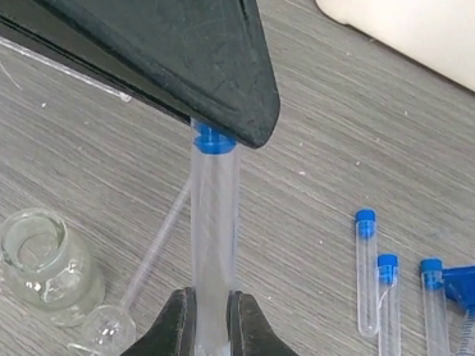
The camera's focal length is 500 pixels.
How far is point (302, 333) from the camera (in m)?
0.308
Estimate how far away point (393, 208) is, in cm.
34.8
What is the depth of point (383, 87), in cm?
39.2
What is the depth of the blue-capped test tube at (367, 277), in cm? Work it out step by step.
Physical span: about 8.4 cm
Opposite edges: (365, 209), (369, 337)
Span in the image = sqrt((369 - 365)^2 + (337 - 209)^2) = 128 px
Depth = focal length * physical span / span in the image = 500 * 8.4 / 128 = 32.8 cm
